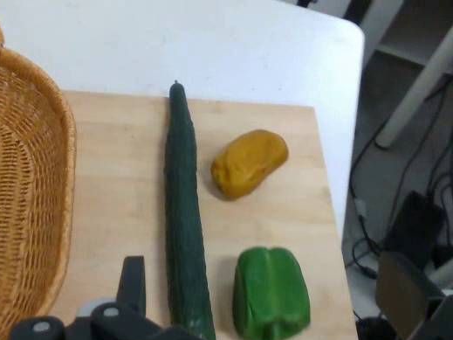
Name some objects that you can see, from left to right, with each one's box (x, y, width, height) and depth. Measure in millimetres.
1. yellow potato: [211, 129, 78, 70]; 564 mm
2. black power adapter: [383, 191, 63, 79]; 1292 mm

